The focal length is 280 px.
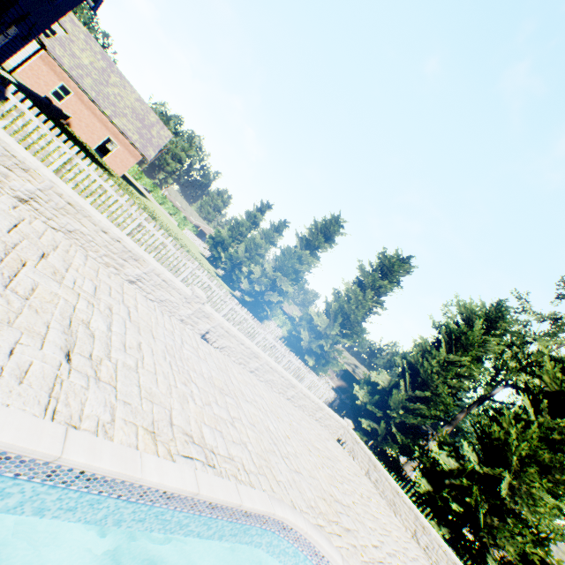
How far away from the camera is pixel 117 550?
3170 mm

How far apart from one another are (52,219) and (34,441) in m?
5.04

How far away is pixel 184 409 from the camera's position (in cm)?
456

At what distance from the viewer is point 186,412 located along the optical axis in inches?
179

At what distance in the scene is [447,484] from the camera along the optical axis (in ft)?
38.8

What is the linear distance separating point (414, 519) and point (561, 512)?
20.4ft

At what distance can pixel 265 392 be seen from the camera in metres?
9.55

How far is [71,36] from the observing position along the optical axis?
2611 centimetres

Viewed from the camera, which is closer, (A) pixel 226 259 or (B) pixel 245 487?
(B) pixel 245 487

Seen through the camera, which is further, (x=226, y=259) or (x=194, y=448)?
(x=226, y=259)

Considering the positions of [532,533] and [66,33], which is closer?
[532,533]

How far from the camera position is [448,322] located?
16.5 m

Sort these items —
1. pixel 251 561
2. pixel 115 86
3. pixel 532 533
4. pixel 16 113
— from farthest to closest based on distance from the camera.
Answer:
pixel 115 86
pixel 532 533
pixel 16 113
pixel 251 561

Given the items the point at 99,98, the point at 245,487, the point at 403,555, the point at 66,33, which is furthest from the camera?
the point at 66,33

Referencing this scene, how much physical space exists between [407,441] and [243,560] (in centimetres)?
1367

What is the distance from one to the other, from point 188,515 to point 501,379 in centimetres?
2957

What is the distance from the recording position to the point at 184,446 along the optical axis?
3.85 metres

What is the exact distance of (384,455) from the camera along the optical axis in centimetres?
1614

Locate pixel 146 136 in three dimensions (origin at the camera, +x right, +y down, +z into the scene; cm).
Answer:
(-1477, -1592, 3078)

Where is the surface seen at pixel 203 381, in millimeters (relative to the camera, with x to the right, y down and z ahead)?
(-1688, 2122, 6035)

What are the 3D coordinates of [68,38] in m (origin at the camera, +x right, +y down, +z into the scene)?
(-19.56, -22.30, 25.81)

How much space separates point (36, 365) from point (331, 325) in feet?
57.6

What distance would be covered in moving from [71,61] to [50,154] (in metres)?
22.8
